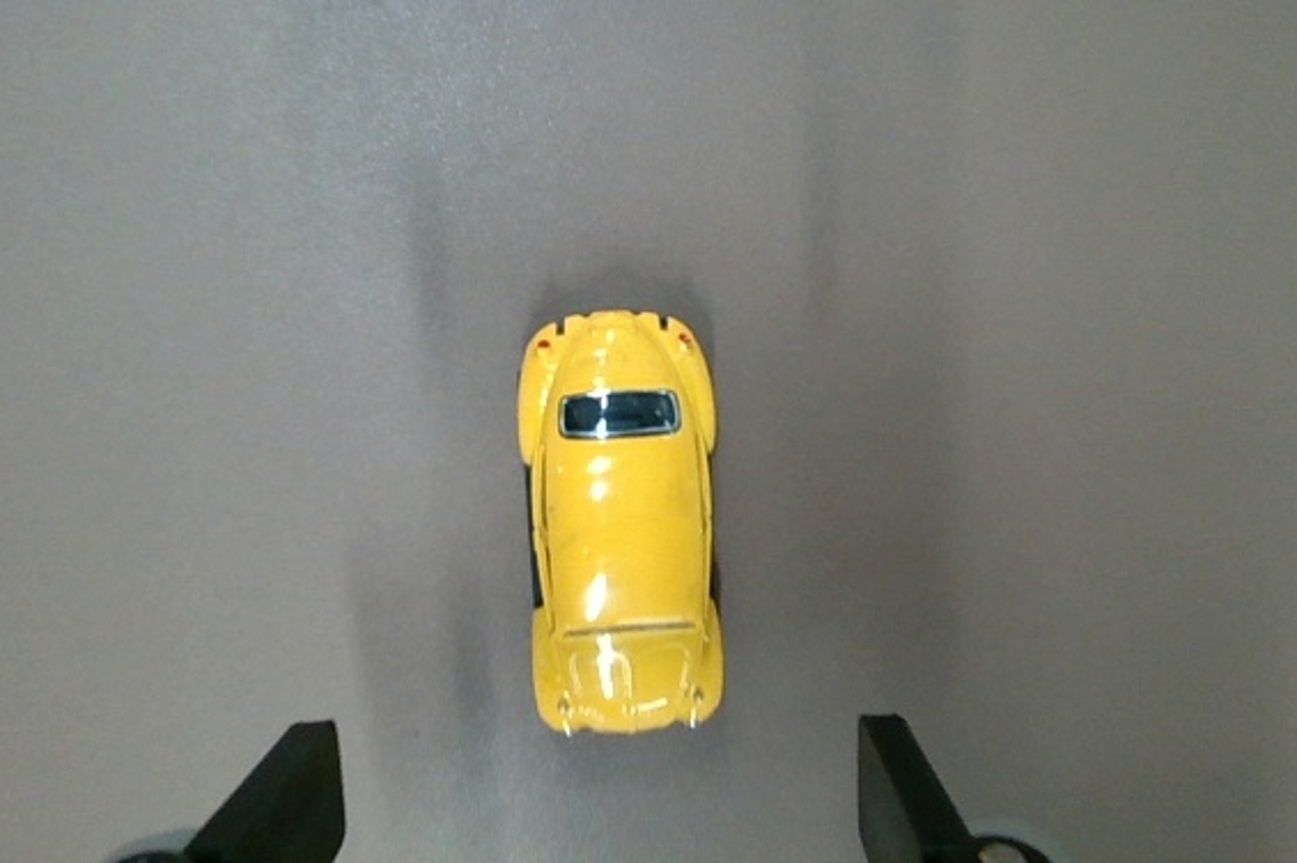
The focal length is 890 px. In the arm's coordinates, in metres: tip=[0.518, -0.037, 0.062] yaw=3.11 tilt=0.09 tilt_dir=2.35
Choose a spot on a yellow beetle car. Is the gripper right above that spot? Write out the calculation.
Yellow beetle car: at (618, 524)
Going straight down, the gripper lands at: (601, 632)
Offset right in the image ≈ 0.005 m
Offset up in the image ≈ 0.025 m
Image right, in the arm's axes = (cos(yaw), sin(yaw)) = (cos(3.11), sin(3.11)) = (-1.000, 0.032)
Image up, in the arm's axes = (-sin(yaw), cos(yaw)) = (-0.032, -1.000)
Move = offset right × image right + offset up × image up = 0.005 × (-1.000, 0.032) + 0.025 × (-0.032, -1.000) = (-0.006, -0.025) m
New position = tip + move = (0.518, -0.037) + (-0.006, -0.025) = (0.512, -0.062) m
Distance to move = √((-0.006)² + (-0.025)²) = 0.026 m
Lined up (within 0.02 m)? 0.026 ≥ 0.02, so no
